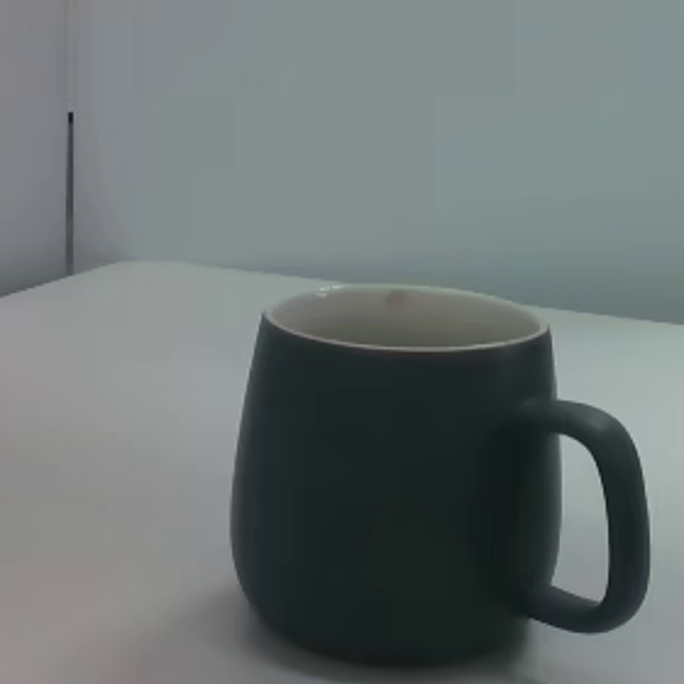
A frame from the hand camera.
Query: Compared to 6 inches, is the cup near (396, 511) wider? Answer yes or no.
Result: No
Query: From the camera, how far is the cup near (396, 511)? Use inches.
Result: I'd estimate 15.3 inches.
